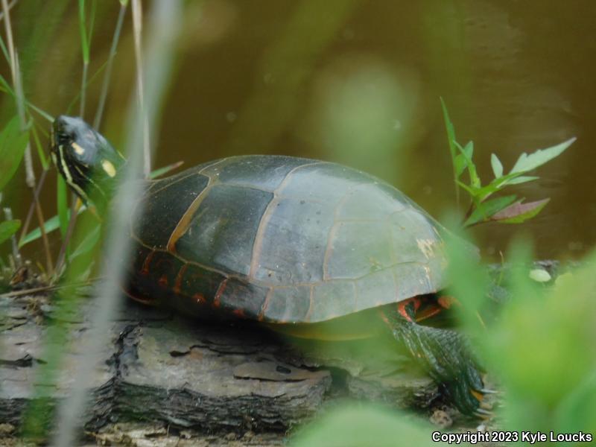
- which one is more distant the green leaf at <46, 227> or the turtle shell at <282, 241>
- The green leaf
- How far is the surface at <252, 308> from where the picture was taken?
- Approximately 394 mm
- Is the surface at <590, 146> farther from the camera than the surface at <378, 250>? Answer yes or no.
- Yes
